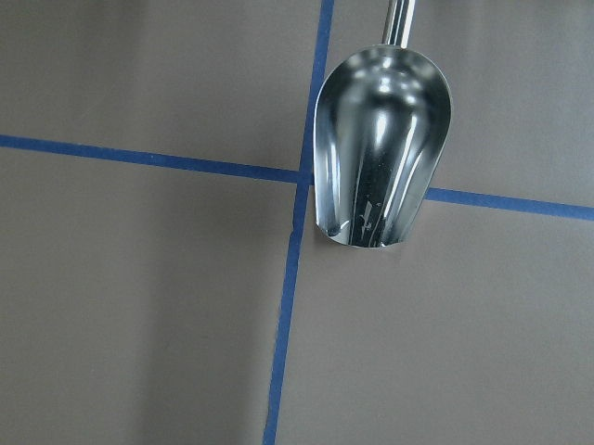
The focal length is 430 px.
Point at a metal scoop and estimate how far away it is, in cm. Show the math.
Pixel: (381, 152)
Edge pixels: (314, 119), (448, 127)
Span in the image = √((448 − 314)² + (127 − 119)²) = 134 px
Actual span ≈ 9.7 cm
Distance from the camera = focal length × actual span ÷ span in the image = 430 × 9.7 ÷ 134 = 31.1 cm
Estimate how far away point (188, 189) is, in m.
0.356
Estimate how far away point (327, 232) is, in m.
0.335
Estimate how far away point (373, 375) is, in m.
0.348
